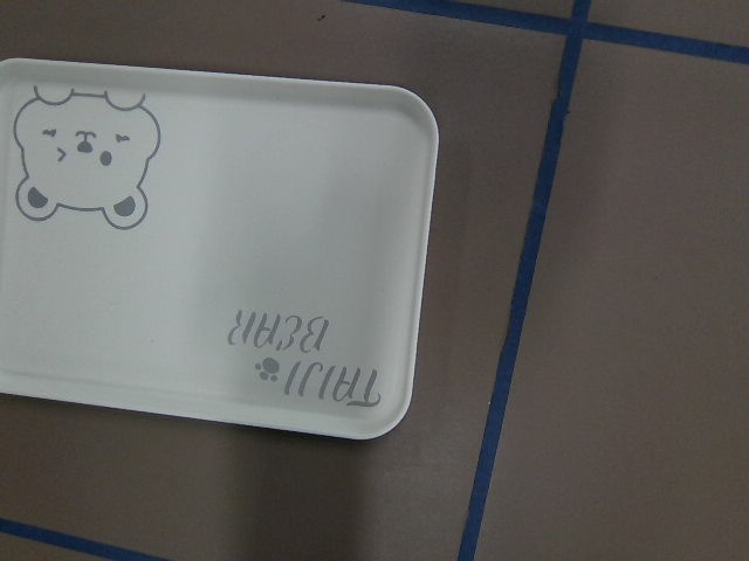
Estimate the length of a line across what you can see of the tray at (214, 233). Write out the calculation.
Actual size ≈ 22.4 cm
Opposite edges: (195, 416), (221, 74)
Apparent size = sqrt((221 - 195)^2 + (416 - 74)^2) = 343 px
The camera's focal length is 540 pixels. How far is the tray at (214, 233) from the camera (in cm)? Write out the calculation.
Distance = focal length * actual size / apparent size = 540 * 22.4 / 343 = 35.3 cm
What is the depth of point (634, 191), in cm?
33.5
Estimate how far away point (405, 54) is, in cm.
34.3
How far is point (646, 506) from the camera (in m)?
0.342
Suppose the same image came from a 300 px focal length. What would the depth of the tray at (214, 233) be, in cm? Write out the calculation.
Distance = focal length * actual size / apparent size = 300 * 22.4 / 343 = 19.6 cm
